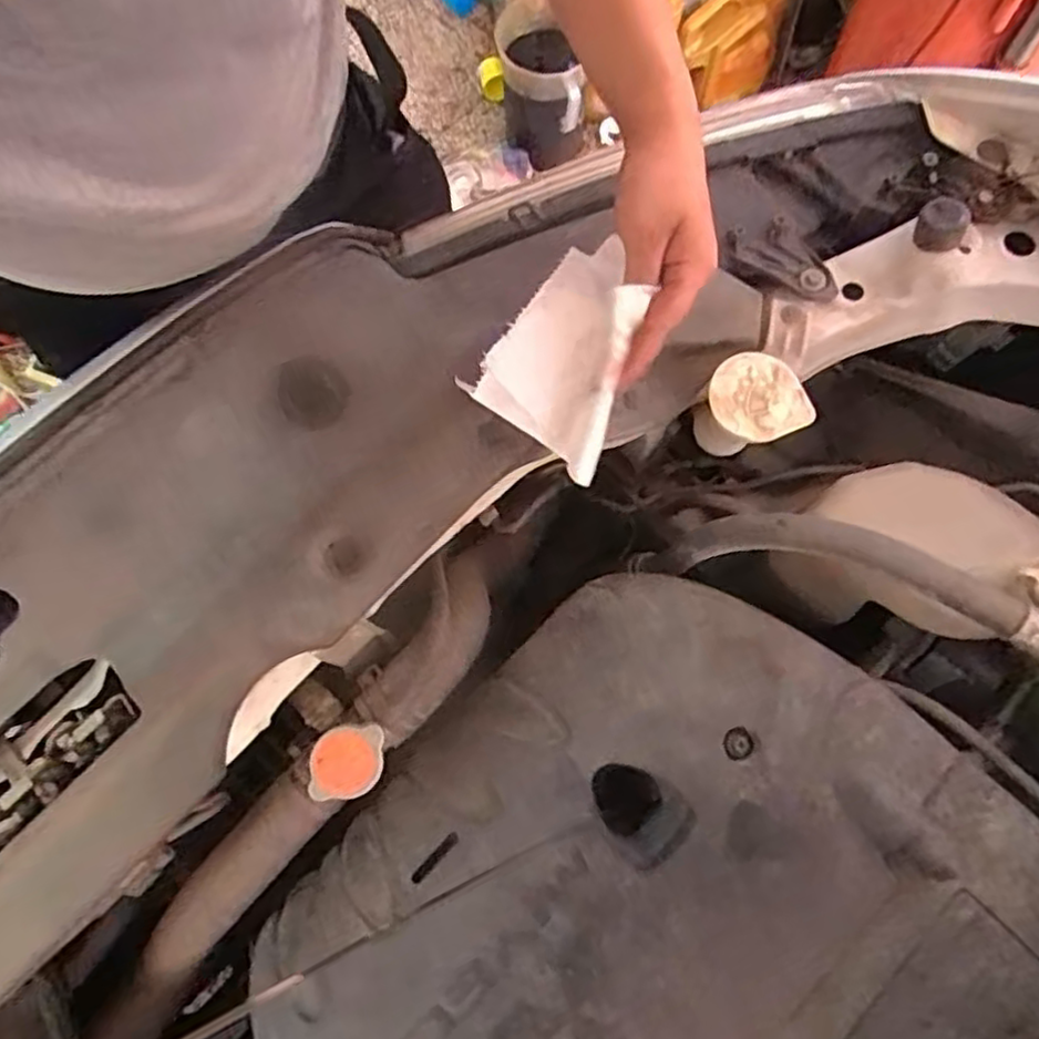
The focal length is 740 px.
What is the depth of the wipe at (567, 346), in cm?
46.1
